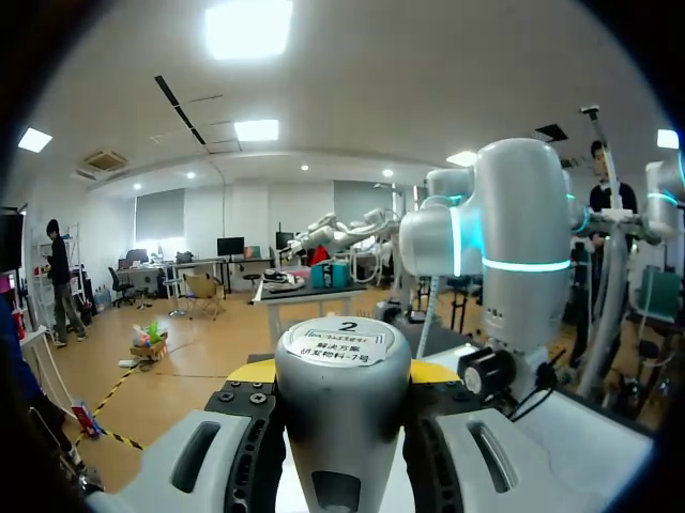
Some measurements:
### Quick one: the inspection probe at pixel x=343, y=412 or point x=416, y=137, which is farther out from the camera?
I think point x=416, y=137.

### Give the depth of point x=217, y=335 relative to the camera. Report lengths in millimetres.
Looks like 2378 mm.

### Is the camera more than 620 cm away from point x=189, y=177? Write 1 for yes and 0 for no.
0

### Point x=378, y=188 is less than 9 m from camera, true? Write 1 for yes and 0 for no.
1

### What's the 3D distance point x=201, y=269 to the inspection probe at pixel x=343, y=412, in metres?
Somewhere around 5.046 m.

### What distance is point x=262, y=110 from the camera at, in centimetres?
It's roughly 205.1 cm from the lens.

